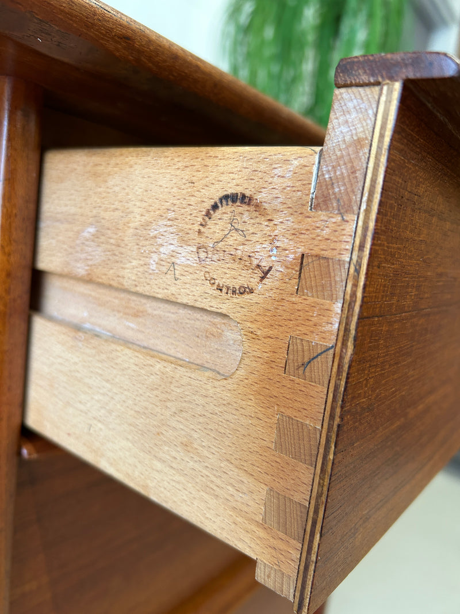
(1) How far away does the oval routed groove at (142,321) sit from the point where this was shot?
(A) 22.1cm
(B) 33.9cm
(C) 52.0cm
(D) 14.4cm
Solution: A
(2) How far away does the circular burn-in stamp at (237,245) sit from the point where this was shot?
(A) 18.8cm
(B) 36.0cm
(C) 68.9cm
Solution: A
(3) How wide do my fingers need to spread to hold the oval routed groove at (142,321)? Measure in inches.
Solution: 0.6in.
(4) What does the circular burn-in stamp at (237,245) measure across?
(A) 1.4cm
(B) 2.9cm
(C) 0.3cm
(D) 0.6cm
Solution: B
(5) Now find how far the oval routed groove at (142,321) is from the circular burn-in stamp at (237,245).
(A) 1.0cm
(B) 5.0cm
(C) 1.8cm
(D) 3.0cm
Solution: B
